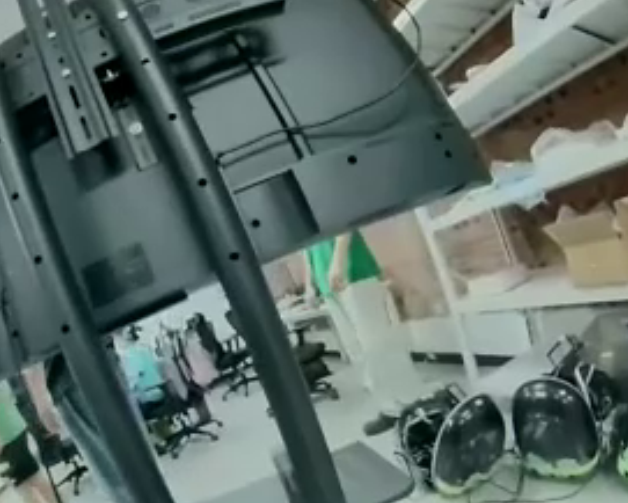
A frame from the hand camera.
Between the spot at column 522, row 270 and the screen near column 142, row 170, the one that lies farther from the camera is the spot at column 522, row 270.
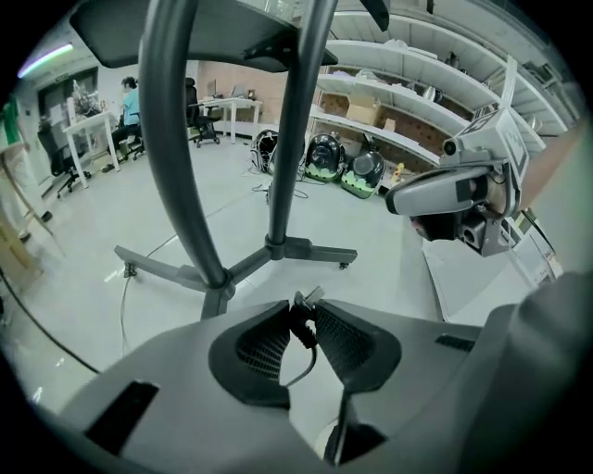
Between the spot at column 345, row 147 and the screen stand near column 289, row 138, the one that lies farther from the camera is the spot at column 345, row 147.
